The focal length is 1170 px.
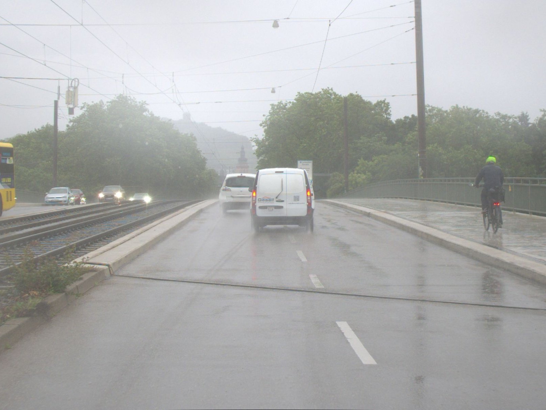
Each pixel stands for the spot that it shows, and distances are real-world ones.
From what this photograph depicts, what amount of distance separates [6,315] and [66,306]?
1.28m

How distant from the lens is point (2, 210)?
148ft

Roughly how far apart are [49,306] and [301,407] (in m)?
4.96

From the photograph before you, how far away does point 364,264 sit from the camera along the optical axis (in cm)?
2164

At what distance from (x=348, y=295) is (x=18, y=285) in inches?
176

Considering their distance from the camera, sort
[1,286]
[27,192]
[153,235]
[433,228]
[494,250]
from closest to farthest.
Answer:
[1,286]
[494,250]
[153,235]
[433,228]
[27,192]

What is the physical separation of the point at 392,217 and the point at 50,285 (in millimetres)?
26299

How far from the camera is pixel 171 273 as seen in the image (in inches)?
782

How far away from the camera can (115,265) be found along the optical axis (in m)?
19.2

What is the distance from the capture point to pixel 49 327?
12166mm

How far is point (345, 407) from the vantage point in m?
8.25

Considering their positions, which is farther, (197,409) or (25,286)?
(25,286)

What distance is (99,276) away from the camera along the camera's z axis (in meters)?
17.0

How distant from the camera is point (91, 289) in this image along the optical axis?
1558 cm

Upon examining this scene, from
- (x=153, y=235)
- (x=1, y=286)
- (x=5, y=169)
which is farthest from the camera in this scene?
(x=5, y=169)

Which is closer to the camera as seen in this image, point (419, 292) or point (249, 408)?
point (249, 408)

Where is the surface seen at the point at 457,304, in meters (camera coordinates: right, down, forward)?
(2.31, 1.25, 14.69)

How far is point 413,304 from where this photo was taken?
15.3 meters

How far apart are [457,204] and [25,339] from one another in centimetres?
4475

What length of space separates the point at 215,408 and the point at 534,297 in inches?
340

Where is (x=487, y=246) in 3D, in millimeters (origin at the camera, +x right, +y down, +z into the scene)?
(4395, 848, 24028)

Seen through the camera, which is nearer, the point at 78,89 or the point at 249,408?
the point at 249,408

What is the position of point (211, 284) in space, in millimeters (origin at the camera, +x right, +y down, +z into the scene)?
(-938, 1195, 17796)
